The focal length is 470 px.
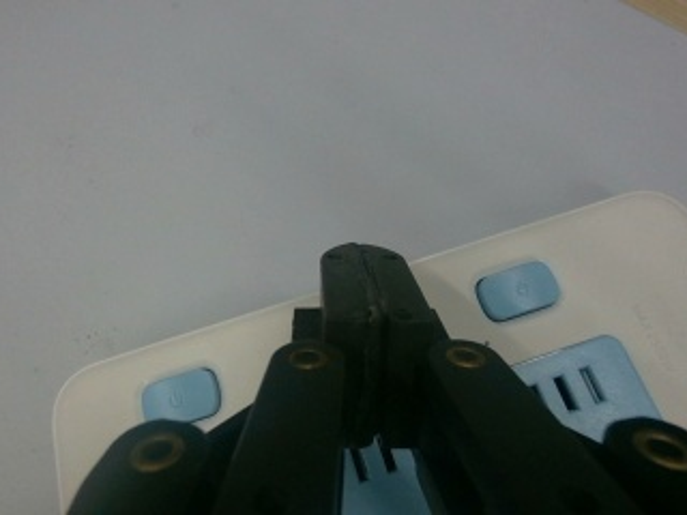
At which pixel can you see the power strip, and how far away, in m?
[615,247], 0.117 m

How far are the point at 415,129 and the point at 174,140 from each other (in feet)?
0.284

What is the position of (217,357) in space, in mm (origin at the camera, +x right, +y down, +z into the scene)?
(-30, 24, 111)

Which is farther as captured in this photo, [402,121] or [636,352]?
[402,121]

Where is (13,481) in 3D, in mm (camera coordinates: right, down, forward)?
(-95, 65, 129)

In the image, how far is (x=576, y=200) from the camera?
0.153 meters

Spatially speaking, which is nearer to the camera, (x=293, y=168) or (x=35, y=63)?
(x=293, y=168)

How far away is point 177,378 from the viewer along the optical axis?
4.22 inches

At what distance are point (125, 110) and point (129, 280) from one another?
6.9 centimetres

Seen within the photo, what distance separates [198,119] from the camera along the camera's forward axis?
0.170m

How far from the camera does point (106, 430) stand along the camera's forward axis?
10.6 cm

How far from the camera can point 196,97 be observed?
0.173m

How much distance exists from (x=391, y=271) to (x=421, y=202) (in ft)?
0.230

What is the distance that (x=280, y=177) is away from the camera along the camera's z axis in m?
0.160

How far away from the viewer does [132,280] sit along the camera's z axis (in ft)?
0.489

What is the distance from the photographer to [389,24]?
0.181m

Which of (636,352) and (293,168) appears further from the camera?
(293,168)
